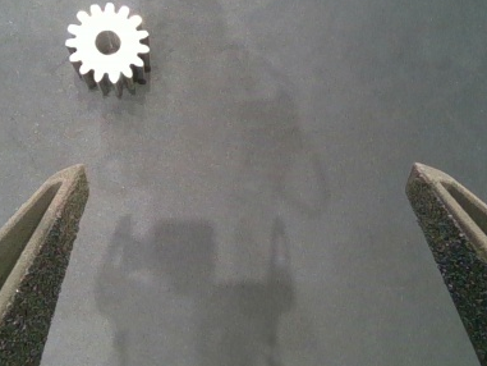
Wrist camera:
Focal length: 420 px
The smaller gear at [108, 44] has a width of 0.05 m.
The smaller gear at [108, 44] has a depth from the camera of 0.27 m.
